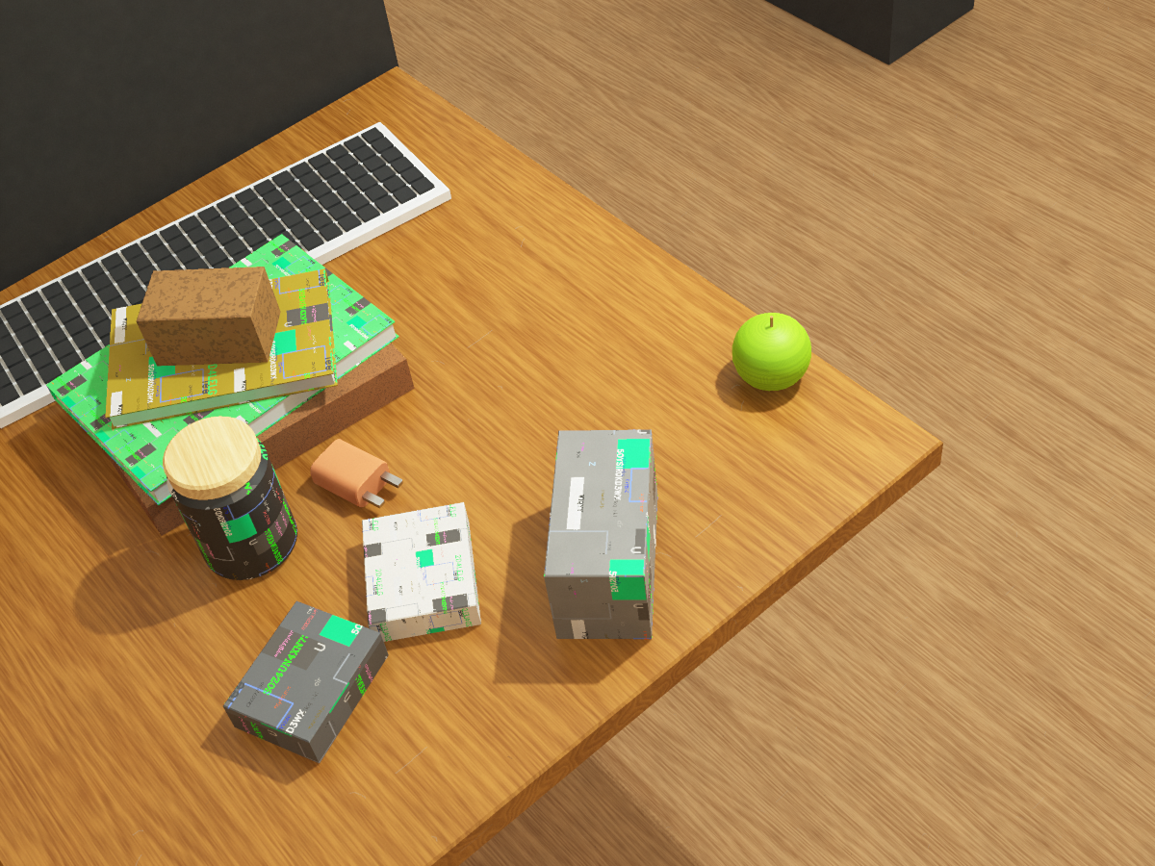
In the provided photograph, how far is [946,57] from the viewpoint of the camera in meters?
2.373

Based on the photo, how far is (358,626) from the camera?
100.3cm

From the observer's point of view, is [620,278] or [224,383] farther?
[620,278]

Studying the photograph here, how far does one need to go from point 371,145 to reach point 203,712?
591mm

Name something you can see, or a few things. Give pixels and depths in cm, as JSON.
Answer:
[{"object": "box", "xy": [603, 535], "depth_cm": 97.4}]

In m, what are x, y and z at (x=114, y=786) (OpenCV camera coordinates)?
(-0.309, 0.236, 0.976)

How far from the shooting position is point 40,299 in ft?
4.178

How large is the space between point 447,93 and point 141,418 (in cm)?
144.9

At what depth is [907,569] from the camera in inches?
68.73

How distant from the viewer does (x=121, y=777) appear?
980 mm

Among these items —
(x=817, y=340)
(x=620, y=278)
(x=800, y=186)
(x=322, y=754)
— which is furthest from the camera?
(x=800, y=186)

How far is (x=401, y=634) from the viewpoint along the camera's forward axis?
1.025 meters

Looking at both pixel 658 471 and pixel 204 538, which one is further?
pixel 658 471

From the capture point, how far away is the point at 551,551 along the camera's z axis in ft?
3.180

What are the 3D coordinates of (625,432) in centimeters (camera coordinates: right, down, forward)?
(3.3, 0.0, 103.0)

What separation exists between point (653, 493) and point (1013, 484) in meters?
0.913

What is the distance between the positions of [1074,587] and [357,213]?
3.116 ft

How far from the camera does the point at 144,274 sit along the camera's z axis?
1.281 m
